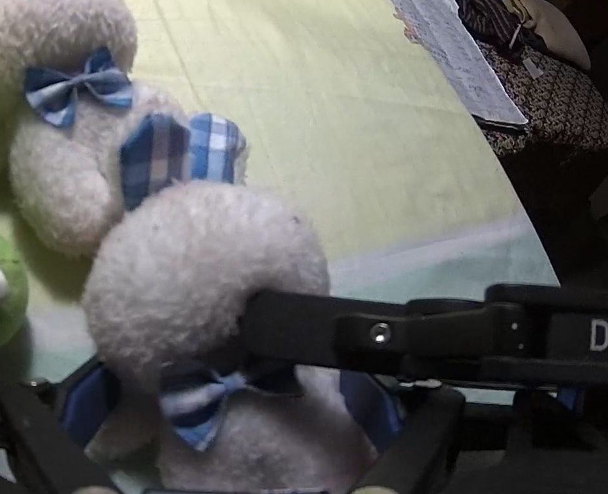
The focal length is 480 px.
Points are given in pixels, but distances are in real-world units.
What's the as-the-crow-flies distance from the spot at pixel (254, 63) to the spot at pixel (316, 56)?
Answer: 49mm
Depth reading at the spot at pixel (316, 56)?
Answer: 294mm
The spot at pixel (492, 0) vs the spot at pixel (70, 14): how much deeper into the scene is the first?
Answer: 568mm
Compare the depth of the spot at pixel (254, 63) and the spot at pixel (564, 200). Which is farther?
Answer: The spot at pixel (564, 200)
how far away is the spot at pixel (492, 0) from the spot at pixel (564, 200)
Answer: 502mm
How far off is the spot at pixel (70, 14) from the spot at pixel (599, 324)?
Answer: 185mm
Please report the distance between the lens and the spot at pixel (599, 324).
Answer: 83mm
Range to the spot at pixel (279, 392)?
Answer: 129mm
